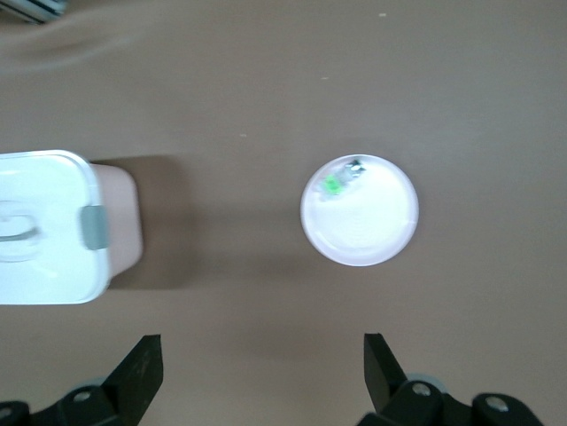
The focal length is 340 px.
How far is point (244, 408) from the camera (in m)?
0.67
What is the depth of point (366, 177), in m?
0.57
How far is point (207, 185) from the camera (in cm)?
62.9
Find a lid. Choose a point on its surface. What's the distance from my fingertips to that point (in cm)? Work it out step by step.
Where the fingertips would meet: pixel (263, 339), depth ~ 16.4 cm
Lid: pixel (54, 226), depth ~ 52.1 cm
Forward = object depth - fingertip depth = 52.1 - 16.4 = 35.7 cm
Right of the fingertips ~ -34.3 cm
Down from the fingertips ~ -4.1 cm
Straight-line distance = sqrt(forward**2 + right**2 + down**2) = sqrt(35.7**2 + (-34.3)**2 + (-4.1)**2) = 49.7 cm
